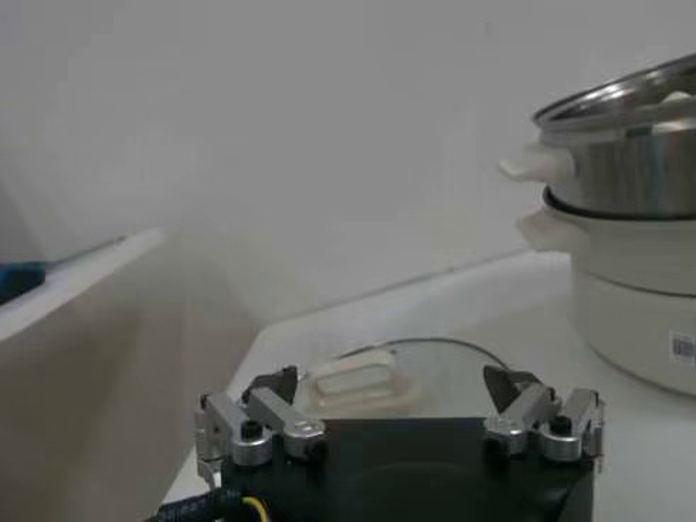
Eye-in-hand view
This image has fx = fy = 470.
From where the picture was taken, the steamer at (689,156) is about 26 centimetres away.
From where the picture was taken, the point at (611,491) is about 29 centimetres away.
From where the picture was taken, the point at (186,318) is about 79 centimetres away.
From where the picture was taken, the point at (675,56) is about 60 centimetres away.
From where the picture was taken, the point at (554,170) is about 34 centimetres away.
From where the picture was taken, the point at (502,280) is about 64 centimetres away.
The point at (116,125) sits 70 centimetres from the camera.
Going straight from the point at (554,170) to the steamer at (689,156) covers 9 centimetres.
